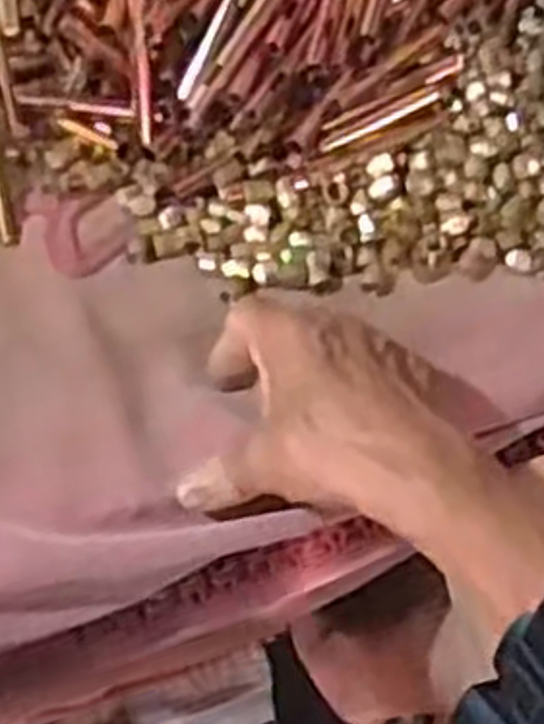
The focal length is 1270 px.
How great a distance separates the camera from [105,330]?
24.49 inches

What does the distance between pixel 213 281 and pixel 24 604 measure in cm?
18.2

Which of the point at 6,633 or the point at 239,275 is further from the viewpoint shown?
the point at 239,275

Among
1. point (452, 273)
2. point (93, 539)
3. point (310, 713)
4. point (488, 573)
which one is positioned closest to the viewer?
point (488, 573)

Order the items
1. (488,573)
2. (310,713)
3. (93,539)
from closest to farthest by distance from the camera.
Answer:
(488,573) < (93,539) < (310,713)

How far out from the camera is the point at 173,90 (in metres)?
0.681

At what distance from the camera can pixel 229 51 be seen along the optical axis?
66.5 cm

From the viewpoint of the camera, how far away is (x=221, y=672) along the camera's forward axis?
0.996 metres

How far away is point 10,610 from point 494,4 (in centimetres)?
40.5

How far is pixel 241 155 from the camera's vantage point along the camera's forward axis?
26.15 inches

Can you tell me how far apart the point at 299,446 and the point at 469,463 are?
0.072 m

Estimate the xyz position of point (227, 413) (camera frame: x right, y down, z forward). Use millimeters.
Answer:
(-20, 24, 594)

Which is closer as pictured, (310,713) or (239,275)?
(239,275)

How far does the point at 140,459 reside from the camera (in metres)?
0.584

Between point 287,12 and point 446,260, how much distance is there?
154mm

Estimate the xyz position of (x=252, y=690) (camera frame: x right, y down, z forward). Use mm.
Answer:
(-15, 257, 986)

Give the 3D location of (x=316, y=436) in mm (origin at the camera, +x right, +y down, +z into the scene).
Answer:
(17, 29, 493)

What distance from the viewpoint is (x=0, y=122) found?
692 millimetres

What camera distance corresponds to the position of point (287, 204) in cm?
65.1

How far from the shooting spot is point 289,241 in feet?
2.114

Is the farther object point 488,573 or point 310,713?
point 310,713

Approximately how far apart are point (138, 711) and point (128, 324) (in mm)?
450

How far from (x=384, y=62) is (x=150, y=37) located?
0.405 feet
